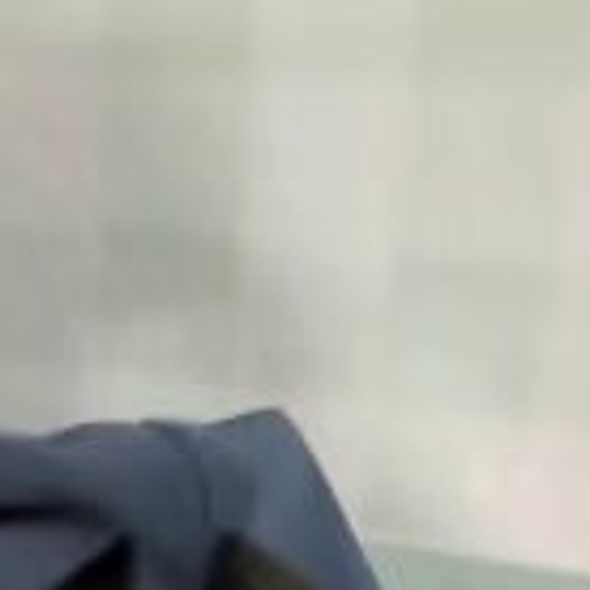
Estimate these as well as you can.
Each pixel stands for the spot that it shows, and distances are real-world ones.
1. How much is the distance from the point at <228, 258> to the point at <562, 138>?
3.5 in
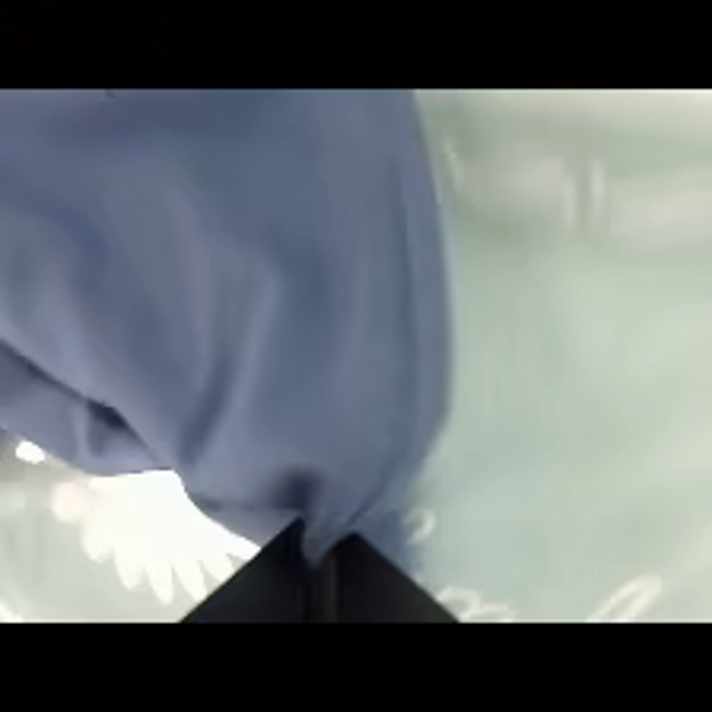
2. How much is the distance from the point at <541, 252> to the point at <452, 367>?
1.6 in
